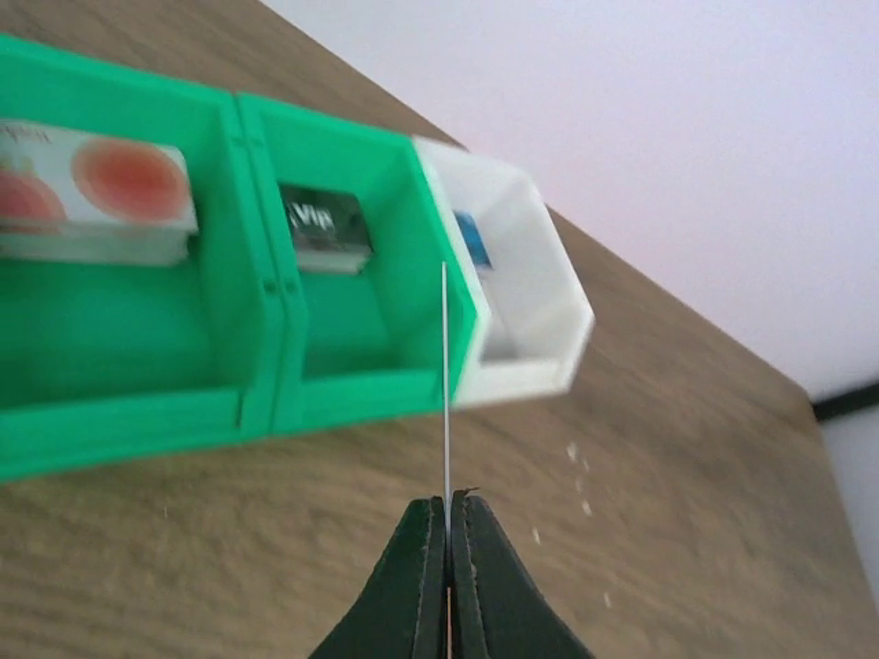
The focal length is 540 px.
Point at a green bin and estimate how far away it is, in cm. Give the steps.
Pixel: (361, 360)
Opposite edges: (347, 122), (380, 418)
Span in pixels = sqrt((380 - 347)^2 + (418 - 122)^2) = 298 px
Physical span ≈ 18.9 cm
Depth = focal length * physical span / span in pixels = 540 * 18.9 / 298 = 34.2 cm
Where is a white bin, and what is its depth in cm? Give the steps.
Pixel: (536, 321)
Opposite edges: (493, 159), (529, 397)
Span in pixels = sqrt((529 - 493)^2 + (397 - 159)^2) = 241 px
Physical span ≈ 19.1 cm
Depth = focal length * physical span / span in pixels = 540 * 19.1 / 241 = 42.8 cm
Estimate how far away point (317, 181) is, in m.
0.368
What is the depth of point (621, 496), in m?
0.452
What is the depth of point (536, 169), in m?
0.578
